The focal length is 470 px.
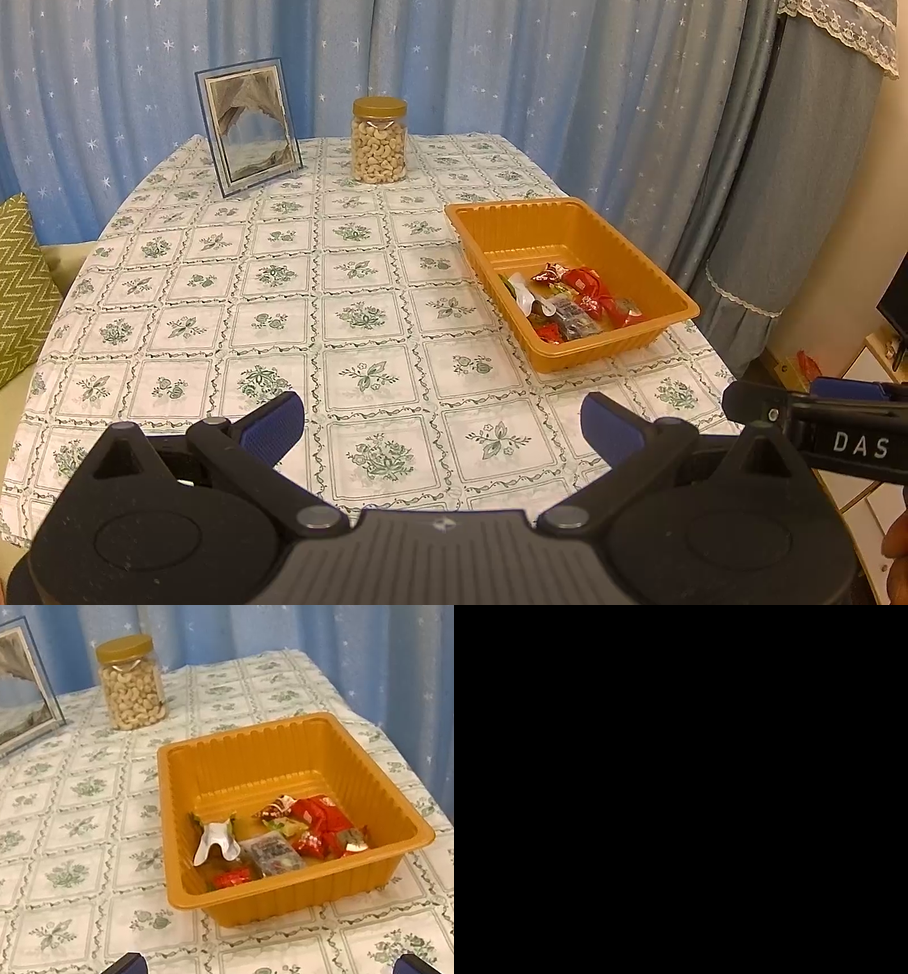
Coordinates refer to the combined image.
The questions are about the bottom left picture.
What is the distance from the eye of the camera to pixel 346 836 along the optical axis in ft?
1.348

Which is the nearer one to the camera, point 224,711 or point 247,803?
point 247,803

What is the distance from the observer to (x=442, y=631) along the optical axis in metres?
0.972

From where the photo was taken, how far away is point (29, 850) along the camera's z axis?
0.533 m

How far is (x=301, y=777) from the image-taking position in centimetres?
56.7

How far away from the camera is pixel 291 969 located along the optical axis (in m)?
0.343

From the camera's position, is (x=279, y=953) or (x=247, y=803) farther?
(x=247, y=803)

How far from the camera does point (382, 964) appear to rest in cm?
33.0

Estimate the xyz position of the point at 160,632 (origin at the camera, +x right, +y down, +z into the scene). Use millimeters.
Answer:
(-145, -338, 987)

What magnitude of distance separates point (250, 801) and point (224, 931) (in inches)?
7.50

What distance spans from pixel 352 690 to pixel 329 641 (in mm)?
146

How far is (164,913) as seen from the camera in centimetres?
41.6

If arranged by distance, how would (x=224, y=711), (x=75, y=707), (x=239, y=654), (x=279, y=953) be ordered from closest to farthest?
(x=279, y=953) < (x=224, y=711) < (x=75, y=707) < (x=239, y=654)

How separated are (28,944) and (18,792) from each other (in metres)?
0.307

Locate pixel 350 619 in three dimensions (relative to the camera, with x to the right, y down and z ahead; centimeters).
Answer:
(28.0, -40.6, 105.6)

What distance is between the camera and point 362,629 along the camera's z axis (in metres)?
1.069

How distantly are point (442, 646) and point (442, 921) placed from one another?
839 millimetres

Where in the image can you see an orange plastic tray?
[304,895]
